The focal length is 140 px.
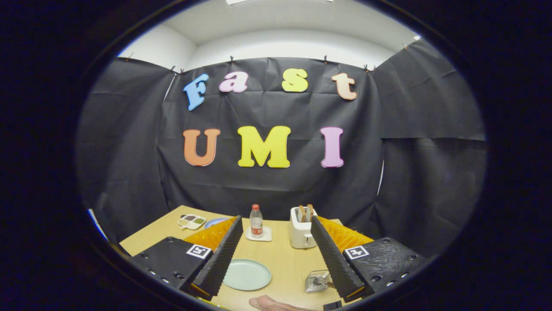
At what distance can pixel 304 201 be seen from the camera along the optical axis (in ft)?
2.849

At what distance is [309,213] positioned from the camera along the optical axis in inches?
21.84

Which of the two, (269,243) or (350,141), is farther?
(350,141)

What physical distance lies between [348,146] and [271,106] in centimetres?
59.4

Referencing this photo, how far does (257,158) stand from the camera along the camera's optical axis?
878 millimetres

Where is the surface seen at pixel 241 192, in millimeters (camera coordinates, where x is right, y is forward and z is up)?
(-257, 880, -269)

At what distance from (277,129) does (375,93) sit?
0.852 metres

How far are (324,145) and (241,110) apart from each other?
61.0 cm

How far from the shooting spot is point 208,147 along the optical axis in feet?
2.888

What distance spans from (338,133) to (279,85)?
0.555 meters

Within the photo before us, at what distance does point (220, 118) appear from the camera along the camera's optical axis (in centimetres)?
87.5

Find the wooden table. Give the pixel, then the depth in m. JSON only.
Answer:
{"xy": [284, 259], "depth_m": 0.431}

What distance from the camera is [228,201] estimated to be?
881 millimetres

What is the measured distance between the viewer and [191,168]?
2.876 feet

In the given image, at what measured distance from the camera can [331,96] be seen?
841 mm

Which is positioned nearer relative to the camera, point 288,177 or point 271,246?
point 271,246

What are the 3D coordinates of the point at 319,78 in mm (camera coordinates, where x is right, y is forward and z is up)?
(294, 848, 677)

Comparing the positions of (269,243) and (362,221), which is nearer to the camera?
(269,243)
